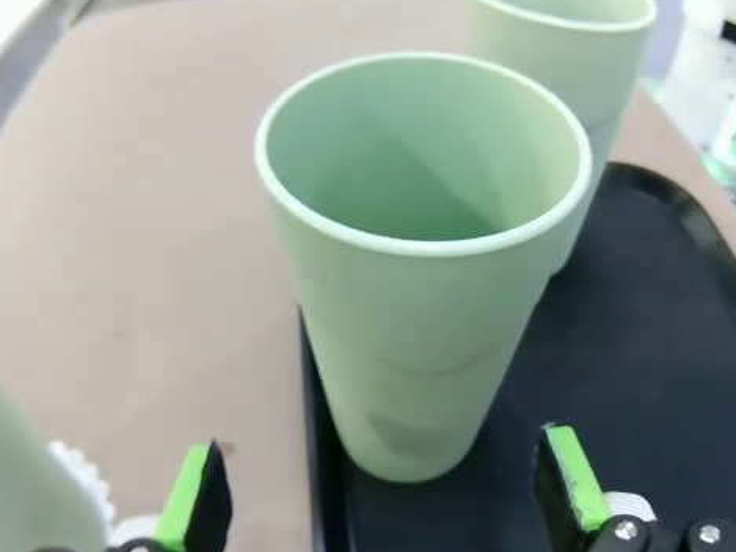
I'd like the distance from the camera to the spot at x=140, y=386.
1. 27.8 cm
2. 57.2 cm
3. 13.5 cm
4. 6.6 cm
1
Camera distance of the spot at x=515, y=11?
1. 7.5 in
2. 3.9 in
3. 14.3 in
1
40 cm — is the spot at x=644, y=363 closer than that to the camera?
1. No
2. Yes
2
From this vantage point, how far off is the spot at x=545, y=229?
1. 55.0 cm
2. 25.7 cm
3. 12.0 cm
3
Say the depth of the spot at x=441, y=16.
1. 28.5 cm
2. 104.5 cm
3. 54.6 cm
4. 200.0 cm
3
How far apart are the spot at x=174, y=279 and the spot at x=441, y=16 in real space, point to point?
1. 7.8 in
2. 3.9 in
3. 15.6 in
3
